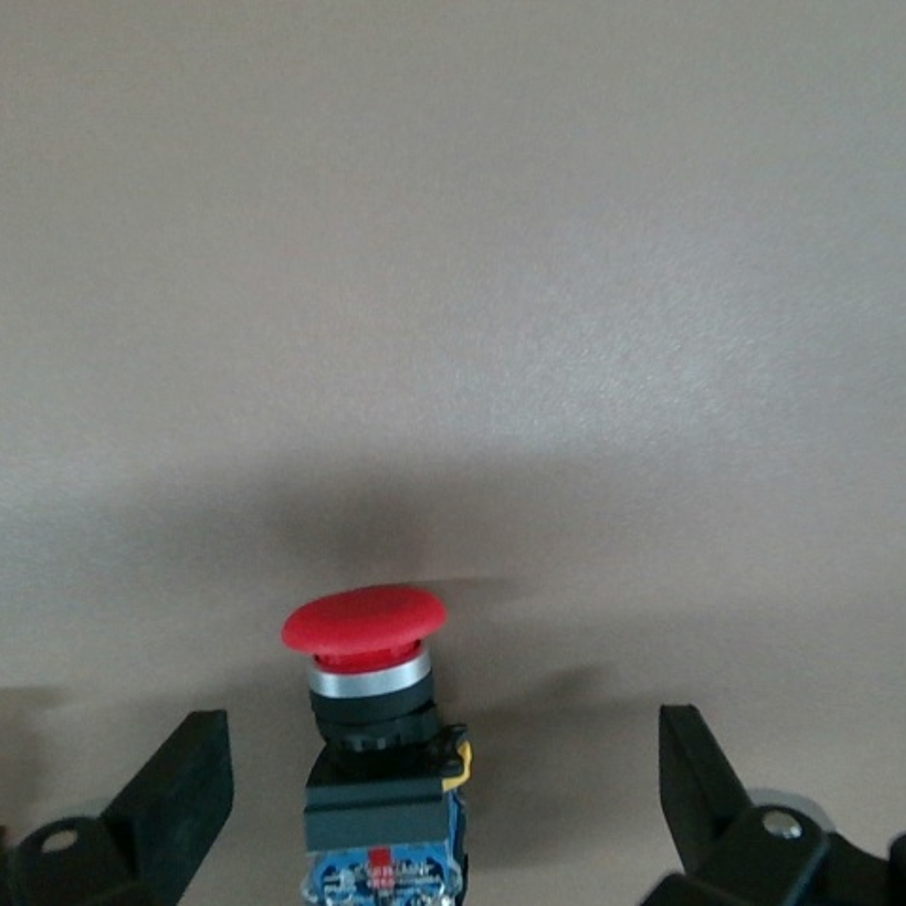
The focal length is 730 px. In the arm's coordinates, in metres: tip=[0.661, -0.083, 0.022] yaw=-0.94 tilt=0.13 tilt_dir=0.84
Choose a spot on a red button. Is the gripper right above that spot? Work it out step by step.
Red button: pixel (370, 729)
Where the gripper would land: (455, 679)
Error right in the image: about -0.019 m
Error up in the image: about -0.005 m
Image right, in the arm's axes = (cos(yaw), sin(yaw)) = (cos(-0.94), sin(-0.94)) = (0.590, -0.808)
Image up, in the arm's axes = (-sin(yaw), cos(yaw)) = (0.808, 0.590)
Move = error right * image right + error up * image up = -0.019 * (0.590, -0.808) + (-0.005) * (0.808, 0.590) = (-0.015, 0.012) m
Target = tip + move = (0.661, -0.083) + (-0.015, 0.012) = (0.646, -0.071) m
Length of the move = sqrt((-0.015)^2 + 0.012^2) = 0.019 m
Lined up (within 0.02 m)? 0.019 < 0.02, so yes
